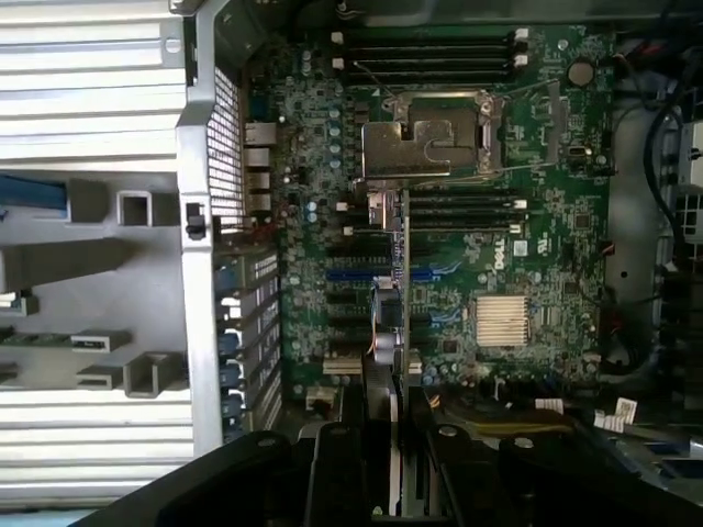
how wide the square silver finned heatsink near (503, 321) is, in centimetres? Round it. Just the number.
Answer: 5
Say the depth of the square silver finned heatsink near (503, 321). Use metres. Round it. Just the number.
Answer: 0.37
